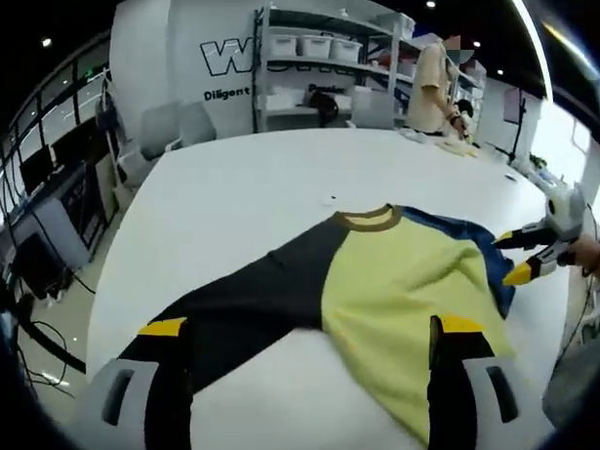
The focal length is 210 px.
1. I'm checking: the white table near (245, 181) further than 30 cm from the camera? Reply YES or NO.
YES
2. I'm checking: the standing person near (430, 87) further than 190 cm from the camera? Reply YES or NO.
NO
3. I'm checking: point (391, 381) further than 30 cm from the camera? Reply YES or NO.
NO
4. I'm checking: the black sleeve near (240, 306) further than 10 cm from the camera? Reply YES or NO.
YES
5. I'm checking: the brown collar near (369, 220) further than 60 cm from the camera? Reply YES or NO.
NO
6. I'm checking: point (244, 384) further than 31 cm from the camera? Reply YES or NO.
NO
